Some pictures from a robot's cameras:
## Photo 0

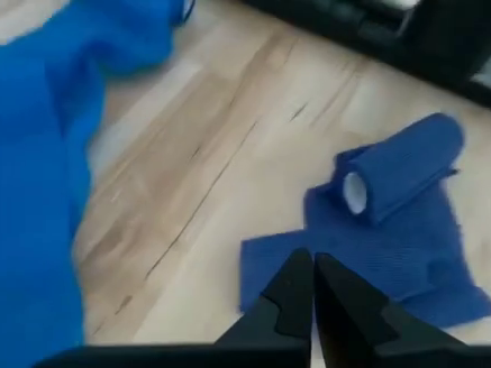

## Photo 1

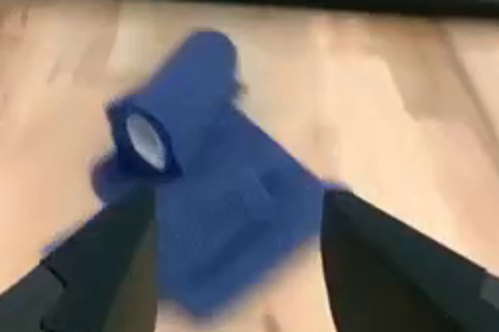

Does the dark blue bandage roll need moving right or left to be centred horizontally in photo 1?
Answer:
right
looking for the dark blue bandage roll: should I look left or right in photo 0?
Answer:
right
